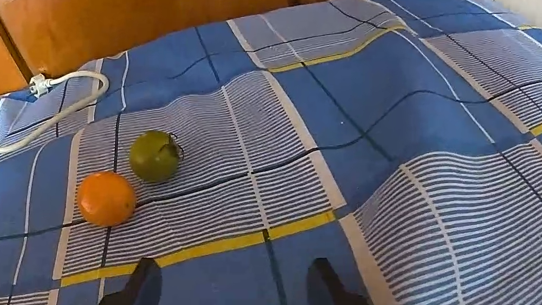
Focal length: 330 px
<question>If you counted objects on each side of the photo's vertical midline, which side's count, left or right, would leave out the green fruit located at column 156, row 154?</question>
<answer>right</answer>
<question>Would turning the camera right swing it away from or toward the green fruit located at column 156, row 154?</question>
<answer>away from</answer>
